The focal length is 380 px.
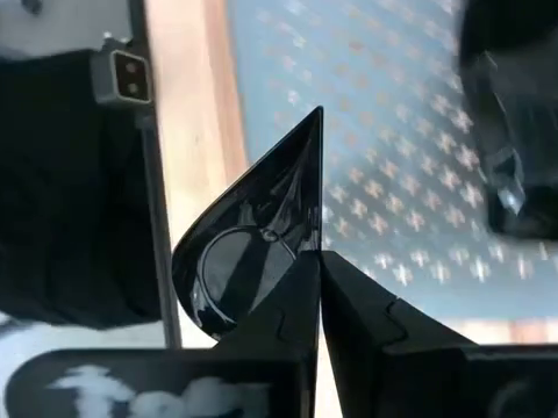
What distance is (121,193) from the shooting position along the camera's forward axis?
2.207ft

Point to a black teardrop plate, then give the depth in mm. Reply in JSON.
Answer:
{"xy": [252, 232], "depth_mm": 129}

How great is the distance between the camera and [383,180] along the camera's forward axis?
0.17 meters

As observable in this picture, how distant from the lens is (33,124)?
66.1cm

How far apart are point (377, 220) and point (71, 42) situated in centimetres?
164.2

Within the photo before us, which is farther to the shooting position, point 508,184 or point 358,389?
point 508,184

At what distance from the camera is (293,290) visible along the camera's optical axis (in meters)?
0.08

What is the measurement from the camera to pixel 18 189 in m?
0.66

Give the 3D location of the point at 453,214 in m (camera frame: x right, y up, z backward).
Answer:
(0.074, -0.002, -0.157)

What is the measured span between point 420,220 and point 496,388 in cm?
13.6

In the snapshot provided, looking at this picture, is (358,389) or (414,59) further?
(414,59)

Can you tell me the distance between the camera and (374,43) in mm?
161

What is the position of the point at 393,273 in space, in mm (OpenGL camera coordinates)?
(52, -29, -168)

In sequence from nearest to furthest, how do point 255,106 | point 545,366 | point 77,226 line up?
point 545,366 < point 255,106 < point 77,226

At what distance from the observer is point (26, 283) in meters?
0.67

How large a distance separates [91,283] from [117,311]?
67mm

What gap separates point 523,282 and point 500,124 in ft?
0.21

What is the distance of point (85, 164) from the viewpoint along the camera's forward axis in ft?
2.15
